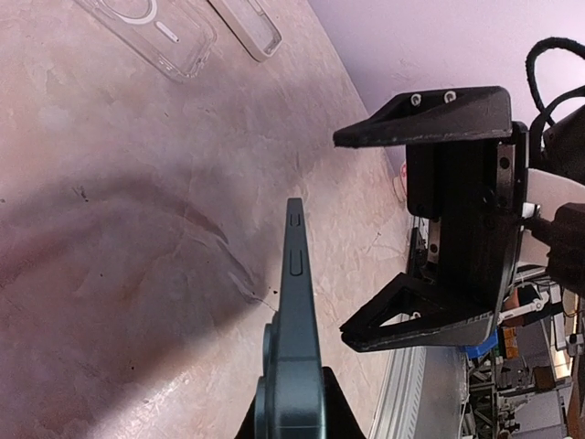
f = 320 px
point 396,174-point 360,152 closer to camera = point 360,152
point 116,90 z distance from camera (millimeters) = 143
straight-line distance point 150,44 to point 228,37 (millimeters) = 99
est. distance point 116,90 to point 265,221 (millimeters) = 129
